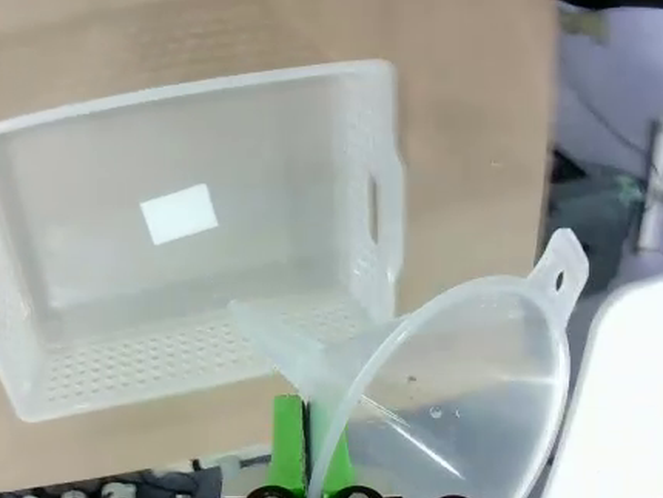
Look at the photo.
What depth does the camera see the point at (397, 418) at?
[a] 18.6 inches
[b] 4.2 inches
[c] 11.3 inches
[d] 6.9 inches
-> d
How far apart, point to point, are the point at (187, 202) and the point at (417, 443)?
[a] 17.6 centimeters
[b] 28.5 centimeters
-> b
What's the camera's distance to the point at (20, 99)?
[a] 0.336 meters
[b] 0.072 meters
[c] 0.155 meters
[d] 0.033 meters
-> a
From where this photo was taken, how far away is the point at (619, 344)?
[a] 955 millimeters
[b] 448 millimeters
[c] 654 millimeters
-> c
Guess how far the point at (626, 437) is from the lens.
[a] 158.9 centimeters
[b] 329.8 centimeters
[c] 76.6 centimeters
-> c
